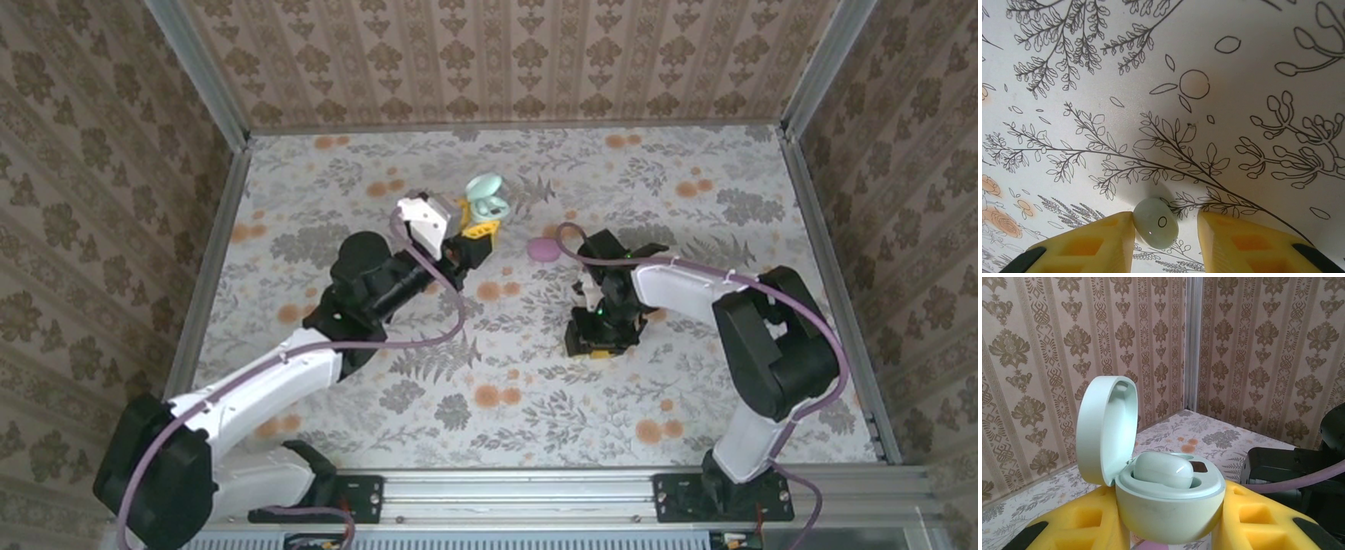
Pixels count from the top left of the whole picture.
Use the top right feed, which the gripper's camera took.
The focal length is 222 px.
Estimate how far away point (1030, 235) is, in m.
0.153
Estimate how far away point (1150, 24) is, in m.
0.060
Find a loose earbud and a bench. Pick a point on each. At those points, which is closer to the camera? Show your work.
Loose earbud: at (1155, 221), depth ~ 8.8 cm
Bench: at (1237, 85), depth ~ 6.1 cm
Comparison: 6.1 < 8.8
Closer: bench
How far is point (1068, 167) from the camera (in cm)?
10.2
